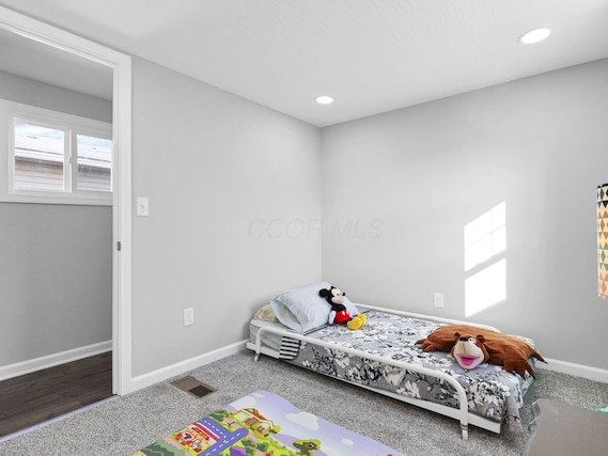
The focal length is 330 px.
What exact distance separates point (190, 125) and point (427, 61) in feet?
5.96

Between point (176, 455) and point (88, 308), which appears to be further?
point (88, 308)

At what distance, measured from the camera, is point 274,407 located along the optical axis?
2.00 meters

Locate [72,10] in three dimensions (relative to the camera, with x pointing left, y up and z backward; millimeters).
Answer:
(1249, 1177, -1838)

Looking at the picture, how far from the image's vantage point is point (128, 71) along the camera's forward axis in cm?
226

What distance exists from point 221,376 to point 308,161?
2316mm

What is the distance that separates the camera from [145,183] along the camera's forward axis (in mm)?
2358

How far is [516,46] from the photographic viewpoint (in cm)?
211

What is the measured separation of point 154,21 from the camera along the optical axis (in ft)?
6.34

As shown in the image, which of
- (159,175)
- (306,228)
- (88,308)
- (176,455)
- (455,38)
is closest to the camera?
(176,455)

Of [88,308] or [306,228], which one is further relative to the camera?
[306,228]

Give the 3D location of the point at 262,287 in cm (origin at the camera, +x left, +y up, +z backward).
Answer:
(39, -57, -319)

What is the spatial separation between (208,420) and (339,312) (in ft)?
4.46

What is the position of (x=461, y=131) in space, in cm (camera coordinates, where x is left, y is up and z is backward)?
(-138, 84, -286)

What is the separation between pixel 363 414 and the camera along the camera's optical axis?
1953mm

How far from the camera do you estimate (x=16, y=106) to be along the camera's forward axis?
8.60ft

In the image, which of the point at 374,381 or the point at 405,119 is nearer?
the point at 374,381

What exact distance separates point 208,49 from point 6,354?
2693mm

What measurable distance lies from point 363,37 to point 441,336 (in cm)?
199

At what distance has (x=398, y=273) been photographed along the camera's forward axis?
10.7 ft

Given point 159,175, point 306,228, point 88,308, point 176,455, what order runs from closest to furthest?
point 176,455
point 159,175
point 88,308
point 306,228

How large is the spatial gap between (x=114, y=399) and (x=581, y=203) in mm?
3451

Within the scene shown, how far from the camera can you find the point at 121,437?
5.85ft
